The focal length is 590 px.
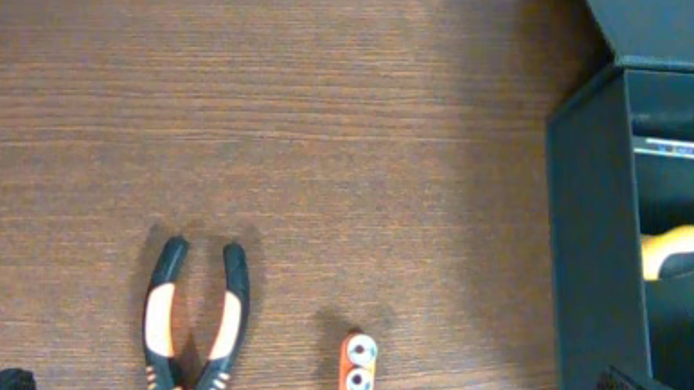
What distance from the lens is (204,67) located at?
0.357 meters

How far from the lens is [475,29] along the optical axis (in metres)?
0.379

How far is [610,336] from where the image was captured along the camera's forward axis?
0.951 ft

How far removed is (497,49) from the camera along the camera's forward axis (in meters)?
0.377

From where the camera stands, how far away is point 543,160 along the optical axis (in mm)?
363

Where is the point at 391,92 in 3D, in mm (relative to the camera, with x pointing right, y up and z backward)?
(27, 64, -364)

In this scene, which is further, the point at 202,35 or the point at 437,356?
the point at 202,35

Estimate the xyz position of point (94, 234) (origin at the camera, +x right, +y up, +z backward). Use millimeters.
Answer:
(-145, -23, -328)

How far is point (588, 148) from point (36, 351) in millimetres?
320

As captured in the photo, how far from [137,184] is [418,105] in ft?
0.576

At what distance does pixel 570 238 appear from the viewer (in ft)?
1.091

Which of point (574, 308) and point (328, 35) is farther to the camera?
point (328, 35)

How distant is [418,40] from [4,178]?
26.4 centimetres

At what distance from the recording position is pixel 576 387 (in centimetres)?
31.6

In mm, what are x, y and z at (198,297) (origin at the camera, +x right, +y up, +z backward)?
(-84, -58, -326)

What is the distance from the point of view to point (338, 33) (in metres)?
0.370

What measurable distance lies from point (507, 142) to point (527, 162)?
0.017m

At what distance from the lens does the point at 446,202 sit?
35.1cm

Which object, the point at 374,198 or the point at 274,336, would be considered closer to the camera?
the point at 274,336

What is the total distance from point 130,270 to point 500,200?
220 mm

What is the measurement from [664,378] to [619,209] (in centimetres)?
11.9
